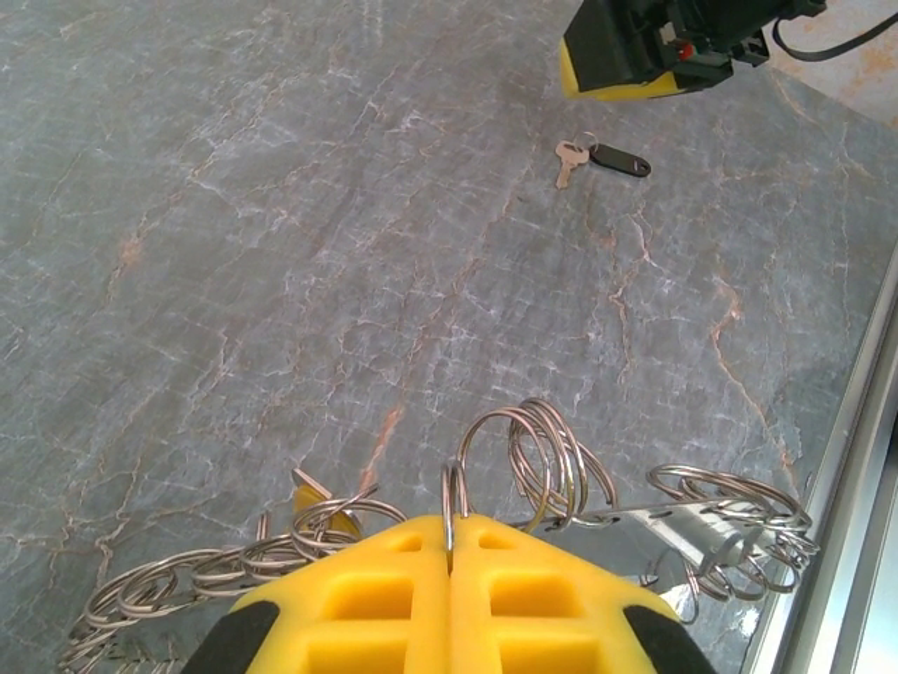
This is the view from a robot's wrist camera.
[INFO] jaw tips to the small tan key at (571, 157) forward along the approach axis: 35.5 cm
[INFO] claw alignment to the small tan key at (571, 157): Right: 8.9 cm, up: 1.5 cm
